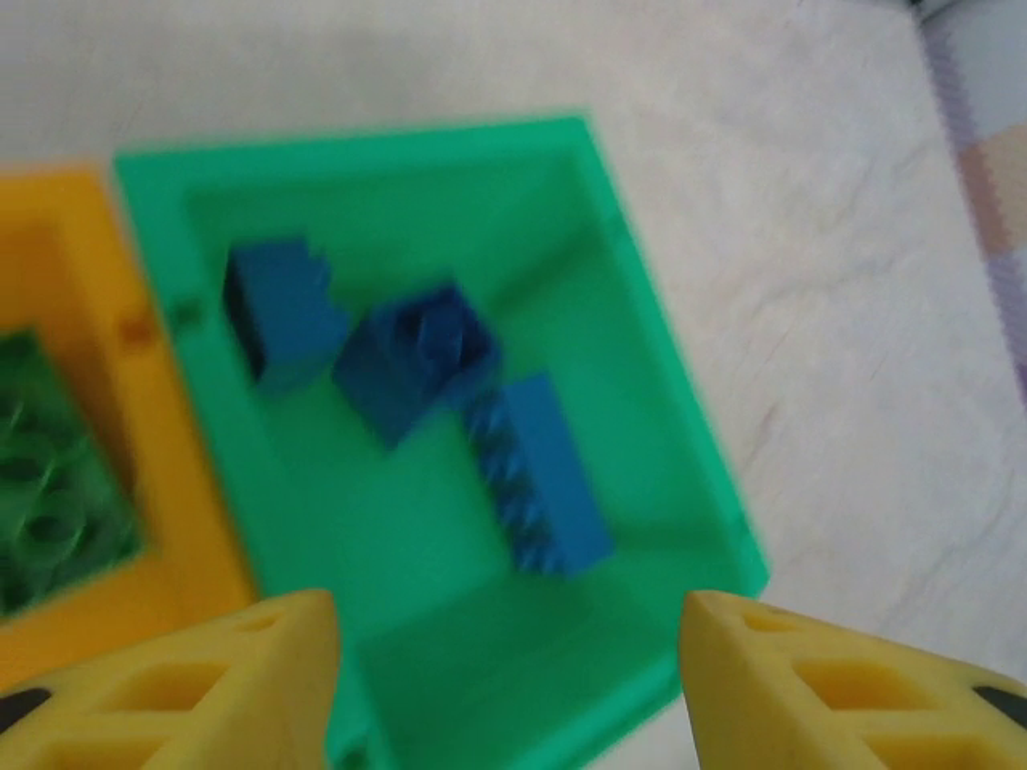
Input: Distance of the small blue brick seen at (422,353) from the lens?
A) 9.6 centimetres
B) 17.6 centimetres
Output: B)
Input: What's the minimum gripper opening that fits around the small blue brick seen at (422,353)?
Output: 3.4 centimetres
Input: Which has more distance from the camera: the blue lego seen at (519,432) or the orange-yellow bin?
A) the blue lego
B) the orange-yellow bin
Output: A)
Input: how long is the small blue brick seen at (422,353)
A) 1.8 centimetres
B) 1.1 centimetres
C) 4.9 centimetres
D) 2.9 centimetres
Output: C)
